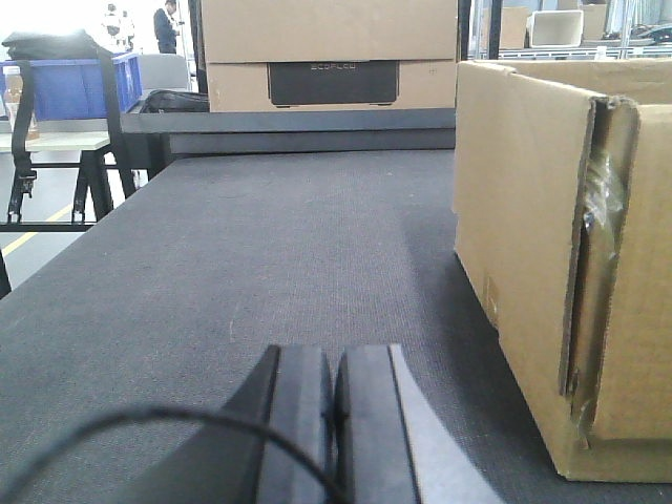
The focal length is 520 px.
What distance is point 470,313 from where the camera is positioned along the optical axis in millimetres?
446

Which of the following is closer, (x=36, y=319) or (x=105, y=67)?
(x=36, y=319)

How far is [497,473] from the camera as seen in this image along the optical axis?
28.8 centimetres

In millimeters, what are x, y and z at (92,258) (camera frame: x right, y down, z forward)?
(-260, 34, 585)

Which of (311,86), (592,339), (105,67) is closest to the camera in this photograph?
(592,339)

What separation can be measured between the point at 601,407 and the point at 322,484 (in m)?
0.227

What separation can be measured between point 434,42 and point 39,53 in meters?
1.171

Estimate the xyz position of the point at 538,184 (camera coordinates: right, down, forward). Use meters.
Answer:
(0.114, -0.024, 0.280)

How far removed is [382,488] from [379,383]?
0.024 m

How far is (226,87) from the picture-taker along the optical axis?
3.358 feet

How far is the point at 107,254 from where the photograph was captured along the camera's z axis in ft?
1.948

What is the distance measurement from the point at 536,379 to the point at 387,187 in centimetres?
51.6

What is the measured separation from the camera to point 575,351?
0.252 m

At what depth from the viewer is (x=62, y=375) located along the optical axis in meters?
0.380

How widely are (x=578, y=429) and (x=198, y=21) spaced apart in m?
0.978

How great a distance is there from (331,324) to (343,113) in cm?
67.4

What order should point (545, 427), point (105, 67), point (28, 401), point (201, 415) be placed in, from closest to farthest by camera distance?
point (201, 415) < point (545, 427) < point (28, 401) < point (105, 67)

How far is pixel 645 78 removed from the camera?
503 mm

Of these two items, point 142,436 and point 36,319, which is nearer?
point 142,436

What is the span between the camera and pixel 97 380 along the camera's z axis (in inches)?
14.71

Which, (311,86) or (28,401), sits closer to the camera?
(28,401)

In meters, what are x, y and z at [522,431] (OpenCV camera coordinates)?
(0.119, 0.123, 0.316)

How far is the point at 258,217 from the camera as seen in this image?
693mm
